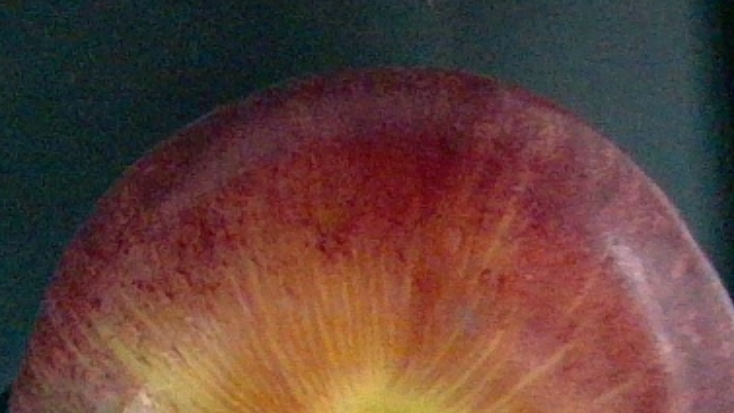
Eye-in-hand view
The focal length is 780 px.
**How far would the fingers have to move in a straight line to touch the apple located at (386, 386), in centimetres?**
Approximately 3.6 centimetres.

